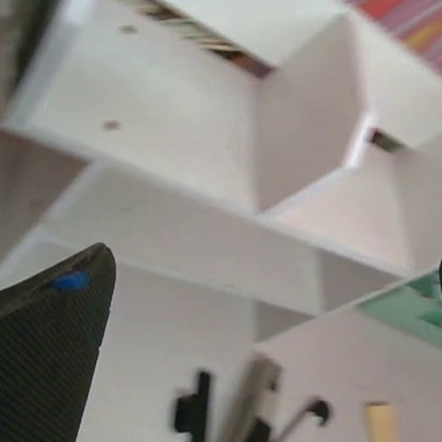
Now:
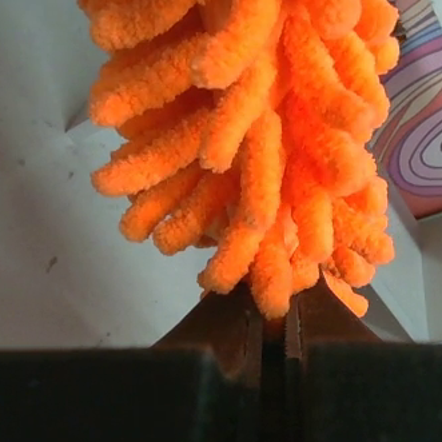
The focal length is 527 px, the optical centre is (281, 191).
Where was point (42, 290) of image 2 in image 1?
hidden
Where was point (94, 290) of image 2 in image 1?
hidden
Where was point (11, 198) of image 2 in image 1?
out of view
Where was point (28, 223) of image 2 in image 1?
out of view
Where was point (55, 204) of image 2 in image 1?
out of view
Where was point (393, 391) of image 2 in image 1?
on the gripper
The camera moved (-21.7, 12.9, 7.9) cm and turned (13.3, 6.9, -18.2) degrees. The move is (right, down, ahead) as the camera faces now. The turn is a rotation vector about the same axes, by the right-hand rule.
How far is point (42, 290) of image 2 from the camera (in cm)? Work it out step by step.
Same point in image 1: hidden, so can't triangulate
Estimated depth ~ 29.3 cm
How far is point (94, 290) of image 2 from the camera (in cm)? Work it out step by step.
Same point in image 1: hidden, so can't triangulate
Estimated depth ~ 32.3 cm
